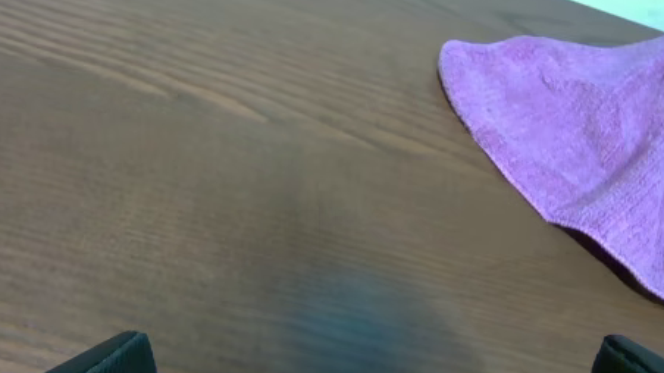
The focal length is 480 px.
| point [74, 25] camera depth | 32.6 centimeters. |
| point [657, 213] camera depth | 33.7 centimeters. |
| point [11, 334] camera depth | 20.1 centimeters. |
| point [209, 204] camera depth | 26.1 centimeters. |
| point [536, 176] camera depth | 33.4 centimeters. |
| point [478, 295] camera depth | 26.2 centimeters. |
